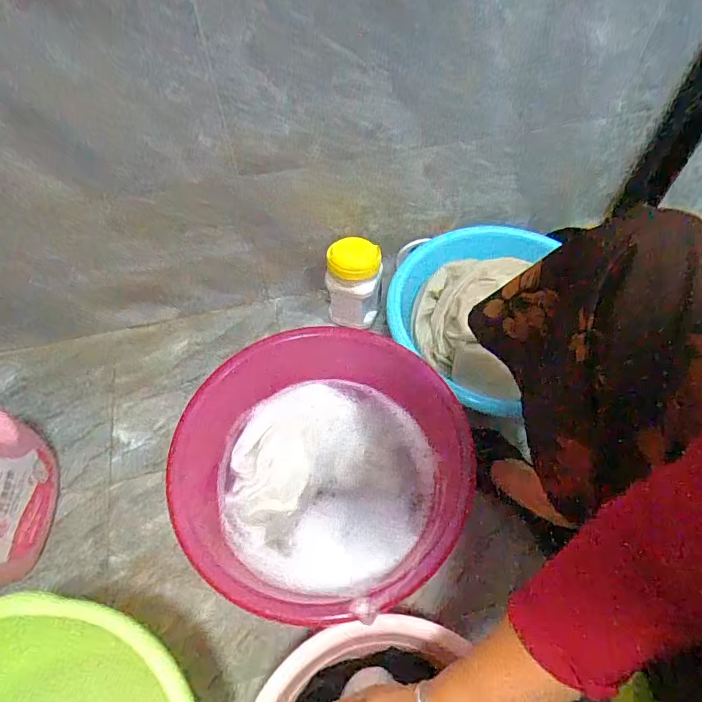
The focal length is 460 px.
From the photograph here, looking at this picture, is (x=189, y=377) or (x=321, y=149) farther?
(x=189, y=377)

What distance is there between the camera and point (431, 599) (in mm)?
537

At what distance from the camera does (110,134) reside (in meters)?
0.591

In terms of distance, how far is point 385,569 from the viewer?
1.924ft

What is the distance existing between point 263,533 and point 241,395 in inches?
7.97

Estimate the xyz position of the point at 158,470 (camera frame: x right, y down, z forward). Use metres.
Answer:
(-0.302, 0.187, 0.729)

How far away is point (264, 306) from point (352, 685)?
24.27 inches

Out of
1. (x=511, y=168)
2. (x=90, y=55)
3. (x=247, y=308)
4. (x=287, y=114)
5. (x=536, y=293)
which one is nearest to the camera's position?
(x=536, y=293)

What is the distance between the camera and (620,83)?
2.390 ft

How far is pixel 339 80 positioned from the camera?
603mm

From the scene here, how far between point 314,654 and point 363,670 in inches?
2.40

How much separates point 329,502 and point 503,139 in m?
0.614

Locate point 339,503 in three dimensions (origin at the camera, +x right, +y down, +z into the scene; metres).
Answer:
(-0.016, 0.214, 0.646)

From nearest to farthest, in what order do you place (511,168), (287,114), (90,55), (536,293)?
(536,293)
(90,55)
(287,114)
(511,168)

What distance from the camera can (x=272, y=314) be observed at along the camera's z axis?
89.5 centimetres

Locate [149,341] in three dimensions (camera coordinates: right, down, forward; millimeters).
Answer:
(-366, -18, 848)

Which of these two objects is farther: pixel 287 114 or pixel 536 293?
pixel 287 114

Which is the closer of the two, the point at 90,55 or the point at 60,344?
the point at 90,55

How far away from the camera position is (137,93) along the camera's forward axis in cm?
55.9

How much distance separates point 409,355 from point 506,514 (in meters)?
0.242

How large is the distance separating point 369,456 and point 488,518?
18.8 centimetres

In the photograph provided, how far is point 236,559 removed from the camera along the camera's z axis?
574 mm

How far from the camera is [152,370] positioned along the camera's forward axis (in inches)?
32.38
